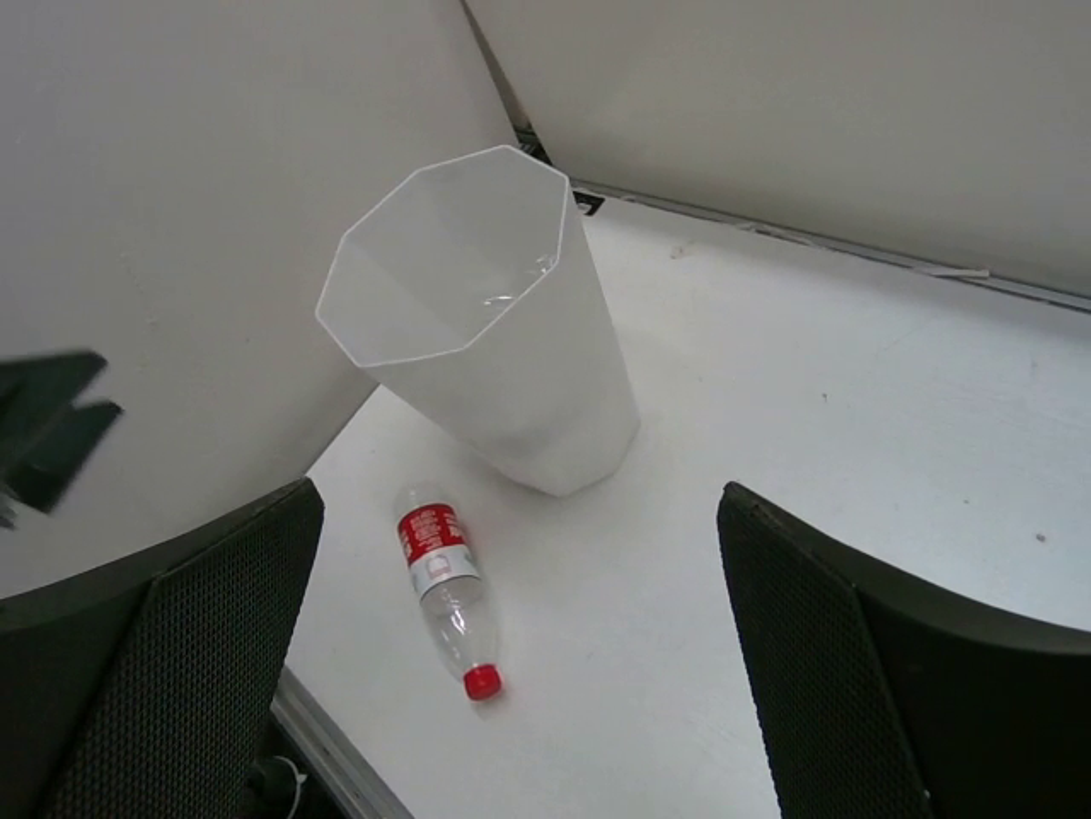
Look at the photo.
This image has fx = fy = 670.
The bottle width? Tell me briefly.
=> The bottle: about 2.4 inches.
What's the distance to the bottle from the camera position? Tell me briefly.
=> Looks like 24.6 inches.
